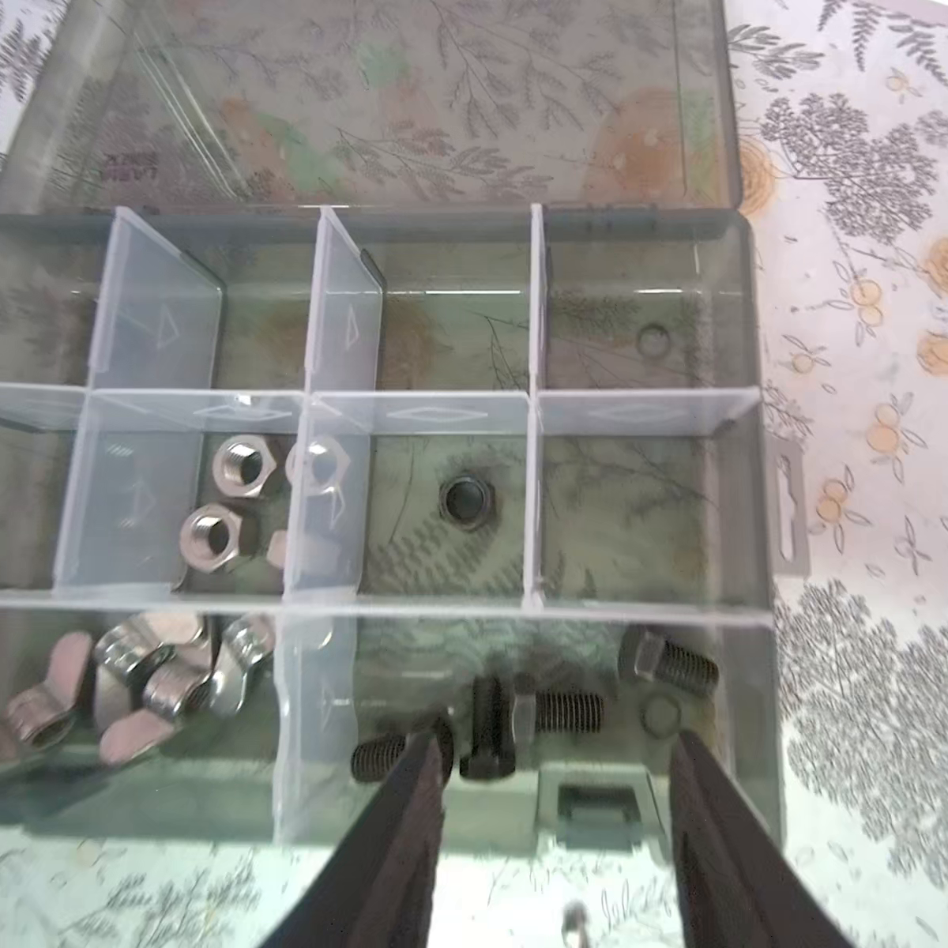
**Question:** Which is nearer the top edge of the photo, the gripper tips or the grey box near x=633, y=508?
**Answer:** The grey box near x=633, y=508

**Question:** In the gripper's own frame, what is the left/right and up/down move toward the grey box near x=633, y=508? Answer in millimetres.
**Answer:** Right by 31 mm / down by 25 mm

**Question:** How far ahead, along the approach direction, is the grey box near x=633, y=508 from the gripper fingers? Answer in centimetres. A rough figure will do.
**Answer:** Roughly 13 cm

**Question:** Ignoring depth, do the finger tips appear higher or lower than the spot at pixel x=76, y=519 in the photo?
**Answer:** Lower

